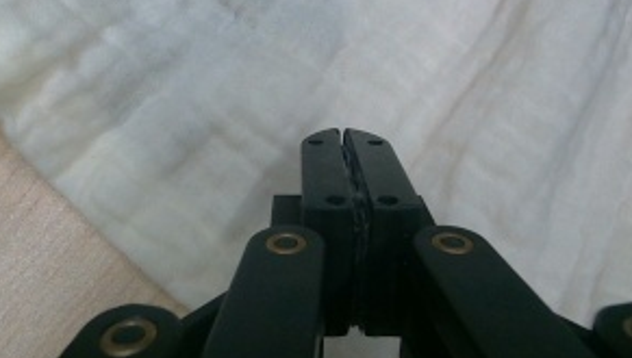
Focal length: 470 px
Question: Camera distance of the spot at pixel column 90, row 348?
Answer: The camera is 0.057 metres from the spot at pixel column 90, row 348.

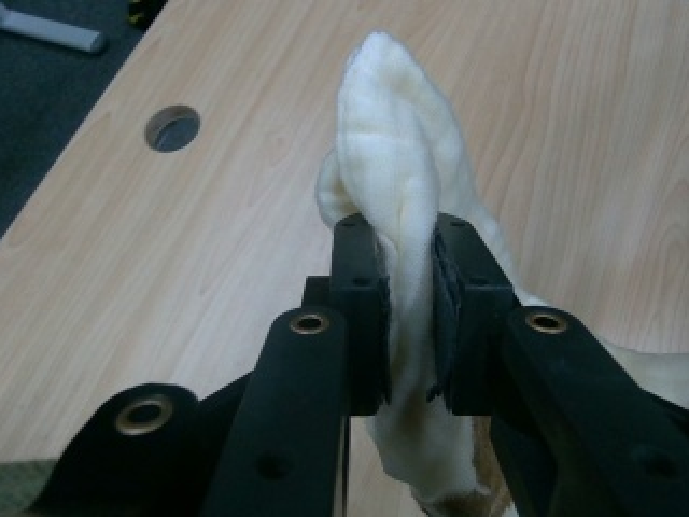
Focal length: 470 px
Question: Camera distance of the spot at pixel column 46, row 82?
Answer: The camera is 1.419 metres from the spot at pixel column 46, row 82.

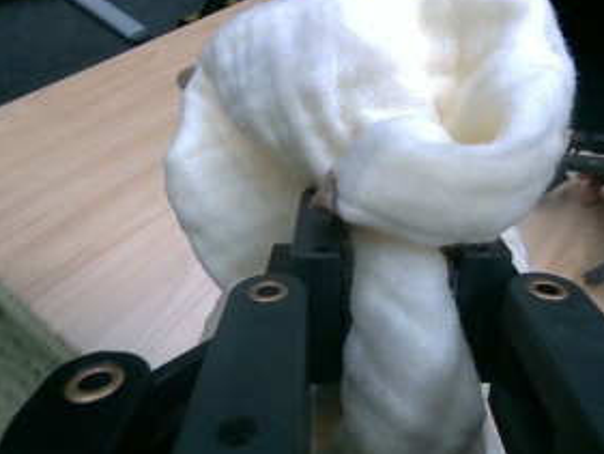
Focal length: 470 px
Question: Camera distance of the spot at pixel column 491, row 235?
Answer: The camera is 0.078 metres from the spot at pixel column 491, row 235.

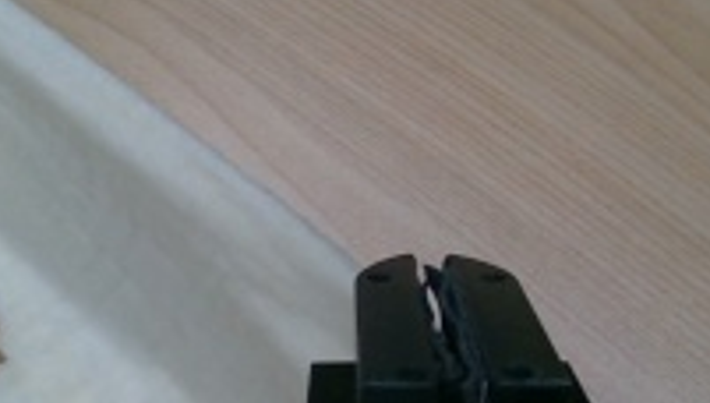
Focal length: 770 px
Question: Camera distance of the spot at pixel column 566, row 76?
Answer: The camera is 0.207 metres from the spot at pixel column 566, row 76.

